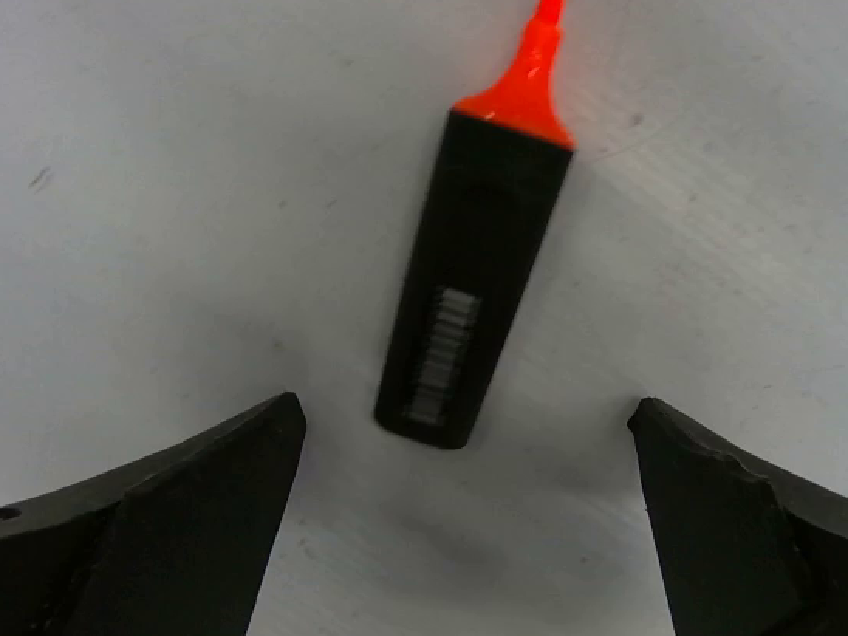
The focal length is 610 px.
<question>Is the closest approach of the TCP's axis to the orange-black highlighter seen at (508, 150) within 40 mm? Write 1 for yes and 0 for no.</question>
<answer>0</answer>
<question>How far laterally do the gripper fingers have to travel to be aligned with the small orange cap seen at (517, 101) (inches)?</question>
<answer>Right by 0.4 in.</answer>
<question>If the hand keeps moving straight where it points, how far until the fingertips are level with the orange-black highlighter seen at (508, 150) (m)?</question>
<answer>~0.025 m.</answer>
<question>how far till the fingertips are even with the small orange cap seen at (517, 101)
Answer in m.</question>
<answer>~0.033 m.</answer>
